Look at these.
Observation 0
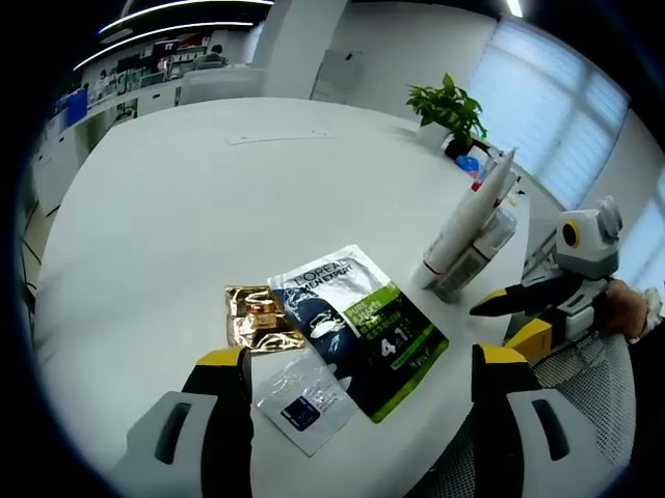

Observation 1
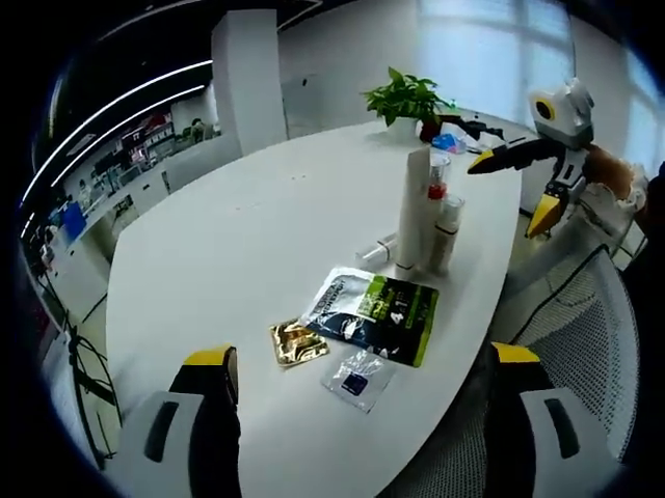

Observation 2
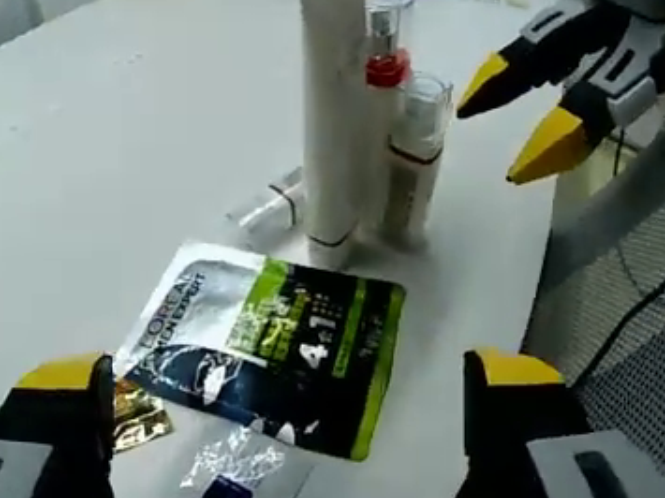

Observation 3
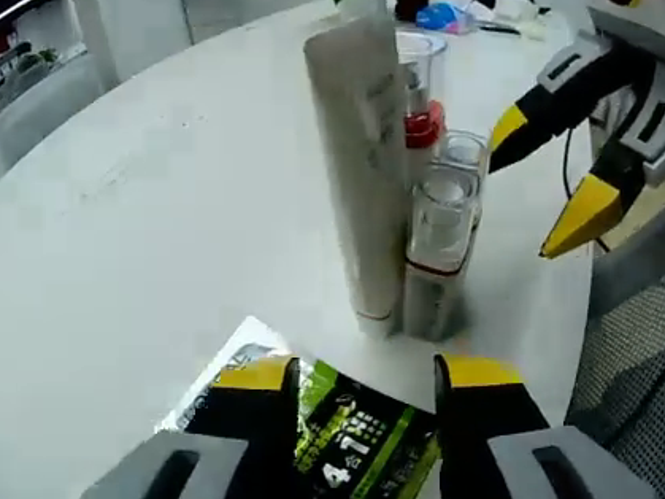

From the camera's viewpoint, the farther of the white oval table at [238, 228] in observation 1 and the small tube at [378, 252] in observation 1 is the white oval table.
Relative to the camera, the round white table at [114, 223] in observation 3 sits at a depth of 34.2cm.
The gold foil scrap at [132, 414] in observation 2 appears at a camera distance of 19.5cm.
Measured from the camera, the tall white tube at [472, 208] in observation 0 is 17.3cm away.
